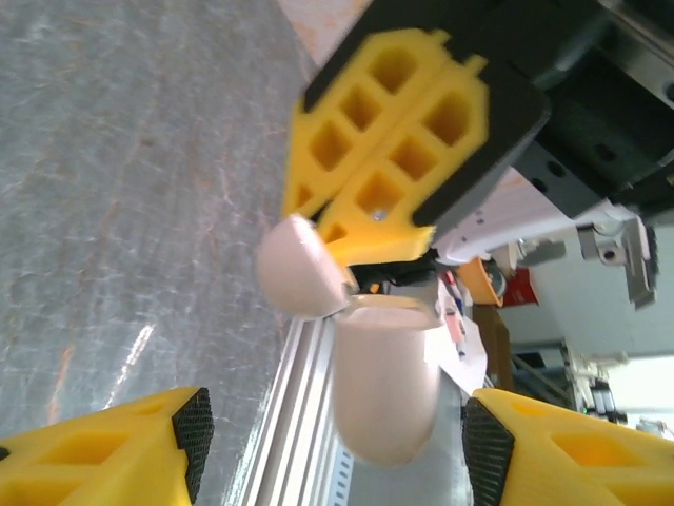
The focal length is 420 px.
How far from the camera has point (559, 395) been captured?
3213 mm

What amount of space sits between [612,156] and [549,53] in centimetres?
4.4

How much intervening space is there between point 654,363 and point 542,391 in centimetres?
79.3

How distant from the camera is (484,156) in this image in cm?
9.1

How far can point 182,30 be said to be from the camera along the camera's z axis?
411 mm

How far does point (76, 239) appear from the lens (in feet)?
0.93

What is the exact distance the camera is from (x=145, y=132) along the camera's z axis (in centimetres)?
35.0

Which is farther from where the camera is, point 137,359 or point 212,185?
point 212,185

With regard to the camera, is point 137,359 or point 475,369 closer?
point 137,359

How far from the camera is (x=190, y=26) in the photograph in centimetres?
42.0

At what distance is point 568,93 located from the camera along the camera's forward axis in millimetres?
109

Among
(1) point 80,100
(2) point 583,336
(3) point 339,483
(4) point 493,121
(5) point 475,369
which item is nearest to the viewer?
(4) point 493,121

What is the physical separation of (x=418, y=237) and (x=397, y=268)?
0.44m

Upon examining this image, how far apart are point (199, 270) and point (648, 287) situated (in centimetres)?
75.6

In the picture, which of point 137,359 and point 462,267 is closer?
point 137,359

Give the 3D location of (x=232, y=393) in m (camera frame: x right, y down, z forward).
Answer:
(-0.089, 0.125, 0.369)

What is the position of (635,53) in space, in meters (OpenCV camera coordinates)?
(0.067, -0.045, 0.091)

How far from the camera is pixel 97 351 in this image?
281 mm

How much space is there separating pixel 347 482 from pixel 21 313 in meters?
0.39

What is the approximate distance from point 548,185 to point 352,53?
8.1cm

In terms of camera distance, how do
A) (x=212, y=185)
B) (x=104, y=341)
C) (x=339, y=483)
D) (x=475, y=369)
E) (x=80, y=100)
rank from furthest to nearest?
(x=475, y=369), (x=339, y=483), (x=212, y=185), (x=80, y=100), (x=104, y=341)

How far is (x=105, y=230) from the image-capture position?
11.94 inches

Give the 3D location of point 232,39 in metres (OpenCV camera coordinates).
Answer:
(-0.115, -0.248, 0.475)
